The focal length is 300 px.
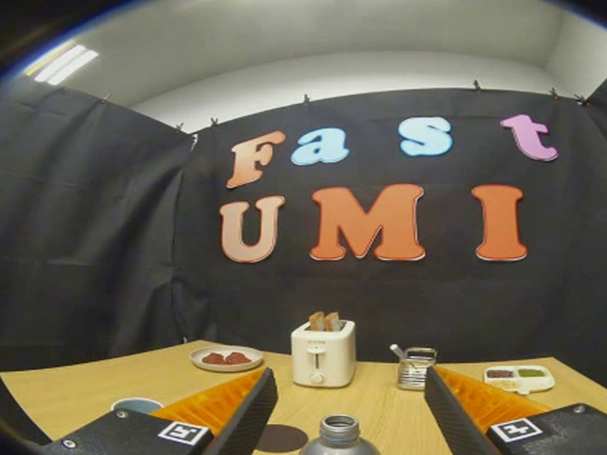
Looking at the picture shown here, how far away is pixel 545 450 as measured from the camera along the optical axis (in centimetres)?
3.4

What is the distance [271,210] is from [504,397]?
0.999m

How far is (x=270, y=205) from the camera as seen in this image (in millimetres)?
1051

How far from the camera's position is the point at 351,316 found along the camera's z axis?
86.8 centimetres

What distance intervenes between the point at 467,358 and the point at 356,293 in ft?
1.378

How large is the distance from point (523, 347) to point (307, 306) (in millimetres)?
721

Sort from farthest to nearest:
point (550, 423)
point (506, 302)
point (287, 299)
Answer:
point (287, 299) > point (506, 302) > point (550, 423)

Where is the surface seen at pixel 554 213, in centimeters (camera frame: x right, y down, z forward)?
(76.1, -8.9, 67.2)

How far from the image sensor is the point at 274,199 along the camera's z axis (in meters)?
1.050

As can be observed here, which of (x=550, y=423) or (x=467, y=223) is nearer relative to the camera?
(x=550, y=423)

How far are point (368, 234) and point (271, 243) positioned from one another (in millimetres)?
338

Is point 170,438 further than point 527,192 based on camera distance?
No

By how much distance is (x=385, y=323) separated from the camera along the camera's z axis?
0.819 meters

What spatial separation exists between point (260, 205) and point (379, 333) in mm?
647

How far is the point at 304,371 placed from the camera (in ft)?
1.924

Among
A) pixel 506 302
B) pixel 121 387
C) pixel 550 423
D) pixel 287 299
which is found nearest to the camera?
pixel 550 423

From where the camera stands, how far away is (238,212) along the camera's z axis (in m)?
1.101

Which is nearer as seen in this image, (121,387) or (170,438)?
(170,438)

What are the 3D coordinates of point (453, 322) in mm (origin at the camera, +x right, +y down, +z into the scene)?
(435, 309, 739)

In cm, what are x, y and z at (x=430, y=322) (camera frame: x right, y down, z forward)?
(36.8, 31.3, 76.6)

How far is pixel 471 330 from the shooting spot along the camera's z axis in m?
0.713

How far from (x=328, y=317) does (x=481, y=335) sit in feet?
1.534

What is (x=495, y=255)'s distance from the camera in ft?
2.398
